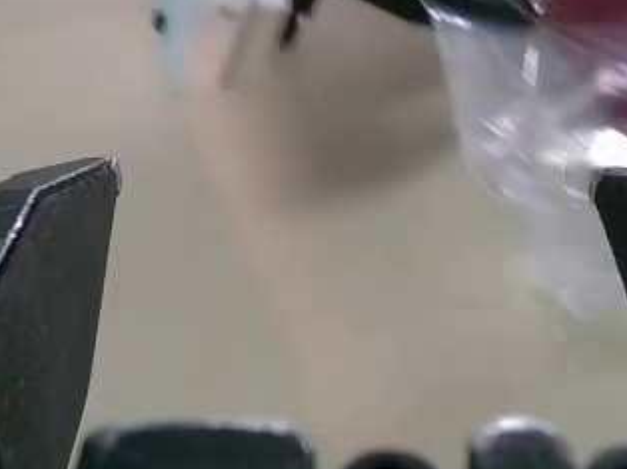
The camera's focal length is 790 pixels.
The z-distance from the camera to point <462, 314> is nine inches.
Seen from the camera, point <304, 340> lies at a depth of nine inches.
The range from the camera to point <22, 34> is twelve inches.
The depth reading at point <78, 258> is three inches.
